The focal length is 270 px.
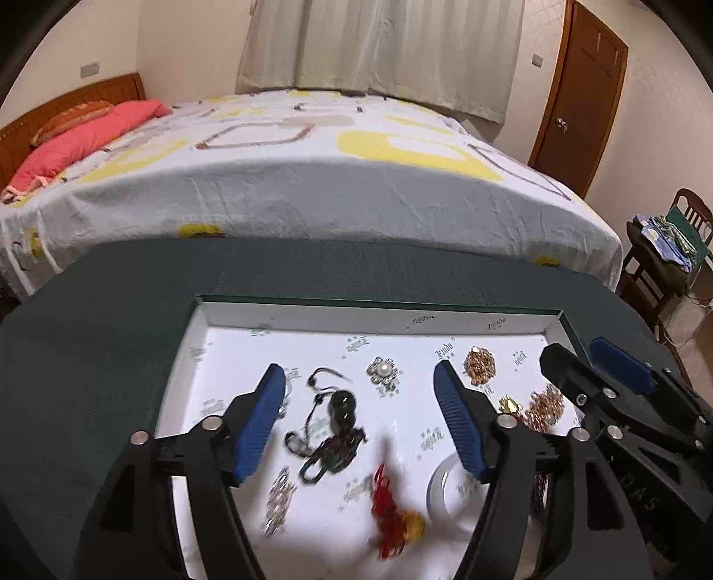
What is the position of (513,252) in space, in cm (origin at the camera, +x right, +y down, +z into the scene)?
(24.3, -7.3, 38.0)

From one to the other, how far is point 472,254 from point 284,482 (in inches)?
13.63

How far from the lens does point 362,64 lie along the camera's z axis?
109.6 centimetres

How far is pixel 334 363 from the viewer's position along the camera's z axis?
0.640 ft

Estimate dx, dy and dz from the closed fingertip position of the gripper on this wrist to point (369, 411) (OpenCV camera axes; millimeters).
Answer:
(7, 41, 41)

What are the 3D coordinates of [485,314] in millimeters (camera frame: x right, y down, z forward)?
(104, 13, 211)

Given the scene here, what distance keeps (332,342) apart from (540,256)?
39.1cm

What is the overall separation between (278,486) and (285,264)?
8.93 inches

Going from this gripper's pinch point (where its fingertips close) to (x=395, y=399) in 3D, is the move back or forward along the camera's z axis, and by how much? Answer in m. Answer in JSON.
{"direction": "forward", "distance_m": 0.050}

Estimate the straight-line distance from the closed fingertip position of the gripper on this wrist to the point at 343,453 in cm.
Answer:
6.3

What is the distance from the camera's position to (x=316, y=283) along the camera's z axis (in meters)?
0.280

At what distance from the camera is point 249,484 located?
4.96 inches

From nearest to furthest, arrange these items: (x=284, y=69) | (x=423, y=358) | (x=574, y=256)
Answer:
(x=423, y=358), (x=574, y=256), (x=284, y=69)

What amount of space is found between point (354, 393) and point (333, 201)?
245 mm

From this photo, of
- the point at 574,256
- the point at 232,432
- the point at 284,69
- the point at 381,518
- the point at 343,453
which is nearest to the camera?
the point at 232,432

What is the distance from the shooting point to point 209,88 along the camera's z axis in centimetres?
113.3

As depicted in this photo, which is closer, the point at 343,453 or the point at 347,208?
the point at 343,453

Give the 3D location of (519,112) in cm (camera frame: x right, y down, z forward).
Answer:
(109.4, -127.6, 130.6)

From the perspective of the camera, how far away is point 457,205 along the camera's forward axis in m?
0.343

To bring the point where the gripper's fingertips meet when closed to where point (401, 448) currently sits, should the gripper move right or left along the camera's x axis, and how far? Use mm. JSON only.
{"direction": "right", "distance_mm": 27}

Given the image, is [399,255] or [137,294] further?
[399,255]

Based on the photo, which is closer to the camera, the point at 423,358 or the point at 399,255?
the point at 423,358

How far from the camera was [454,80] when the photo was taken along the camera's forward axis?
1.153m

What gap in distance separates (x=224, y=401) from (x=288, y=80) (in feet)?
5.585

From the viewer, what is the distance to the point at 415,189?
0.332 meters

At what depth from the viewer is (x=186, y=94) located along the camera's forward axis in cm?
111.9

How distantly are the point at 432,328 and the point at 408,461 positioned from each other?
0.107 metres
